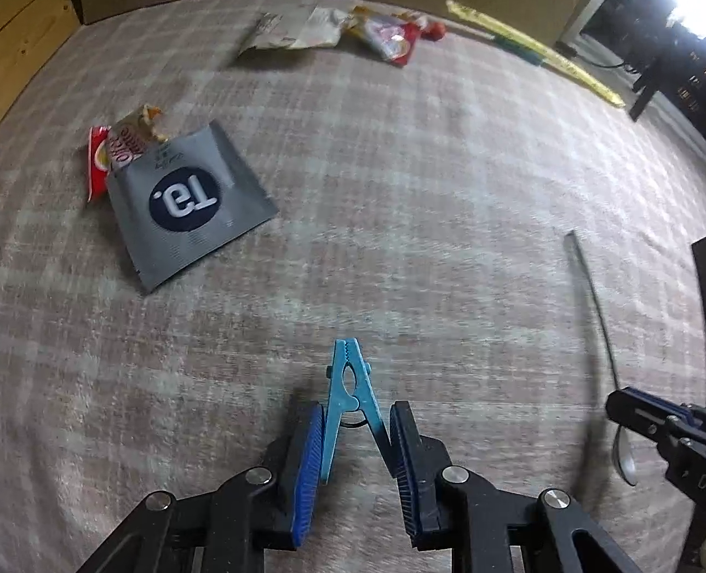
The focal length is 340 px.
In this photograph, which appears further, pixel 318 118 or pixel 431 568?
pixel 318 118

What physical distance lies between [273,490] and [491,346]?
0.108m

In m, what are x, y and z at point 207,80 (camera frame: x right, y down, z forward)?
(-0.092, -0.134, 0.172)

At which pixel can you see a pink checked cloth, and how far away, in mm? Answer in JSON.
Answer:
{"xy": [418, 198], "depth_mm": 156}

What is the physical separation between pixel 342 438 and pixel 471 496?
6.8 cm

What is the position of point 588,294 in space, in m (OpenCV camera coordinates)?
(0.130, 0.001, 0.154)

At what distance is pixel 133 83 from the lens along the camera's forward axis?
6.60 inches

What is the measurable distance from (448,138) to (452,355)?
4.77 inches

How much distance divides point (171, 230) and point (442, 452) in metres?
0.140

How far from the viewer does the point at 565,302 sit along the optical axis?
149 millimetres

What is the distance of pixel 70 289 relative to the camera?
121mm

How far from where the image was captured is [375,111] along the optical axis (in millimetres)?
175

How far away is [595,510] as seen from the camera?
0.392 ft

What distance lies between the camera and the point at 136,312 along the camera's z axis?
125mm

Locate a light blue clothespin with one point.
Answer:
[349,389]

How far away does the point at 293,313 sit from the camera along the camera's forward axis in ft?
0.432

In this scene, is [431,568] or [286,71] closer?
[431,568]

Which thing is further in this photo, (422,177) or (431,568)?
(422,177)

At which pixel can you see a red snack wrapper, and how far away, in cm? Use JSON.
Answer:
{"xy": [101, 160], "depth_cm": 14.1}

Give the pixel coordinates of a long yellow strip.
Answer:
(536, 46)

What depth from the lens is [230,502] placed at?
0.198 feet
